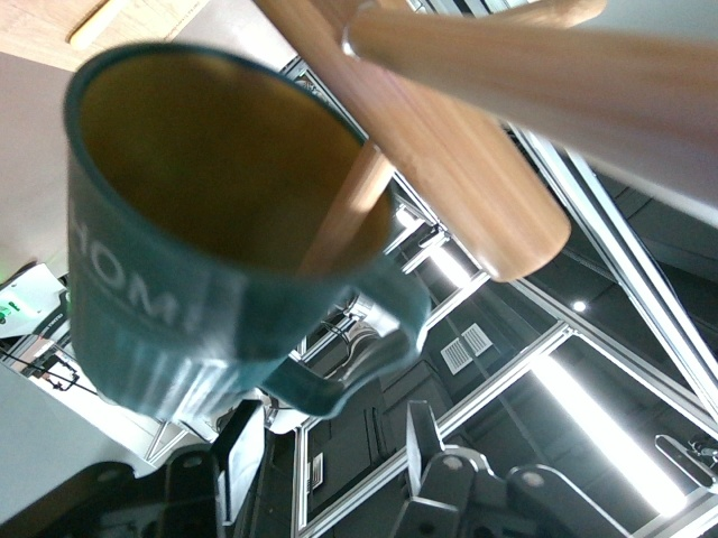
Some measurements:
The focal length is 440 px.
- Which one is closer to the lens, the point at [512, 372] or the point at [561, 182], in this image?
= point at [561, 182]
- Can you measure the point at [114, 494] to the point at [58, 108] (m)? Round it. Just the number.
= 0.60
- What distance is the point at [58, 108] from the camera at (m)? Round it. Just the number.
= 0.53
- How far into the scene is the point at [316, 212], counting from the camera (m)? Round it. Just the number.
= 0.15
- Give me the direct distance from the point at [173, 300] to the point at [316, 212]. Report lengths in m. Round it. Just the number.
= 0.06
- For this image, is the point at [475, 214] less than 0.2 m away from the camera? Answer yes or no.
= yes
- From the camera, how far is the point at [173, 300] (m)? Round it. Just the number.
= 0.11
- How far is the point at [512, 372] from the point at [561, 182] (m)? Round it. Just the number.
= 0.89
